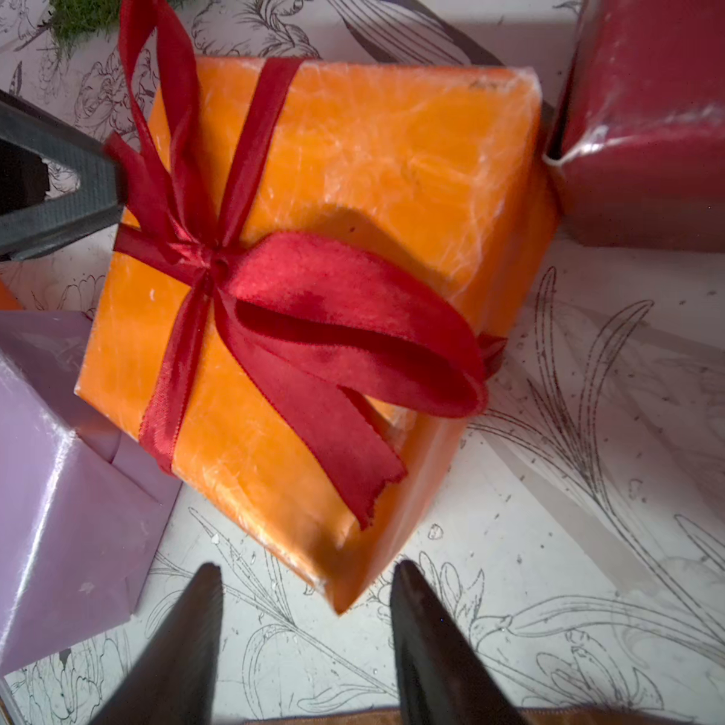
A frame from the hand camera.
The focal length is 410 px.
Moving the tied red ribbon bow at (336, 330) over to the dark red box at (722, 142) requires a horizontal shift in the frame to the right.
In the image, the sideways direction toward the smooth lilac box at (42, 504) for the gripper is left.
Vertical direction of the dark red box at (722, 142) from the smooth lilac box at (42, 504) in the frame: up
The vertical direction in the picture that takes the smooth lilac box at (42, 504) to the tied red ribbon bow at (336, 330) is up.
